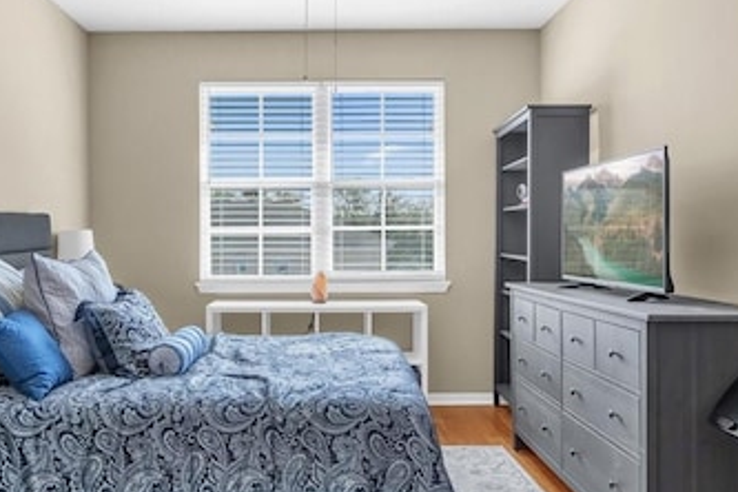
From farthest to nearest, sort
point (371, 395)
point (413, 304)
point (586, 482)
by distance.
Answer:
point (413, 304) > point (586, 482) > point (371, 395)

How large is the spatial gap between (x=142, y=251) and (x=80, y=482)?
2.86m

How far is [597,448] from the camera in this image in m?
2.83

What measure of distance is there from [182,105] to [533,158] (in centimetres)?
256

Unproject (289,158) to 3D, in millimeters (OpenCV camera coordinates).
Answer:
(-628, -670, 5050)

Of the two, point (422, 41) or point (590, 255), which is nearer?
point (590, 255)

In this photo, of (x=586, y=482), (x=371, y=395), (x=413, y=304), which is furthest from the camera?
(x=413, y=304)

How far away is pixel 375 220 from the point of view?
510cm

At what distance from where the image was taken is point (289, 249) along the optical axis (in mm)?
5061

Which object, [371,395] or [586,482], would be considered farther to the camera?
[586,482]

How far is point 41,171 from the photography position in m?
4.01

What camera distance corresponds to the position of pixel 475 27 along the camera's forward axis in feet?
16.5

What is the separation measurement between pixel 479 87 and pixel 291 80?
141 centimetres

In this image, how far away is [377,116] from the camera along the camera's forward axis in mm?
5072

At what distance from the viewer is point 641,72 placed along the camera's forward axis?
11.7 feet

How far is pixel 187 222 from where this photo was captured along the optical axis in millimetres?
4918

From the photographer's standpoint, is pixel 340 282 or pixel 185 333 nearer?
pixel 185 333

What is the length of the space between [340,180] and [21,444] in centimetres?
326

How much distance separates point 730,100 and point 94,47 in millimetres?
4151

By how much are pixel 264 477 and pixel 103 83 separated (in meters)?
3.64

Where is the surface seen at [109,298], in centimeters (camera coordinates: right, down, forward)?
(-127, 25, 313)

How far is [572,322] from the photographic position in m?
3.09

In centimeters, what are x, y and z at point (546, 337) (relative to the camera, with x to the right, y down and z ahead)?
(87, 46, 343)
